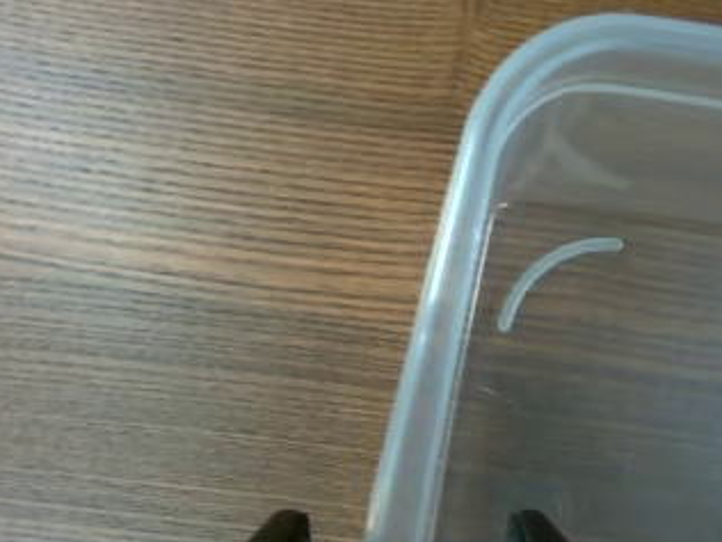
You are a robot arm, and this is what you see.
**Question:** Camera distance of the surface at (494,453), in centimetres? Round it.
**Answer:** 19

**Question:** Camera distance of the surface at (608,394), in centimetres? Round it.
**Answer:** 19

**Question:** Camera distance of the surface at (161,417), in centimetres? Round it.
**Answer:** 20

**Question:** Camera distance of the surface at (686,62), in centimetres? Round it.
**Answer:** 10

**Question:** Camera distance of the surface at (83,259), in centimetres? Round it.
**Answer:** 20

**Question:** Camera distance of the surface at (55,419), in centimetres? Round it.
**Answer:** 20

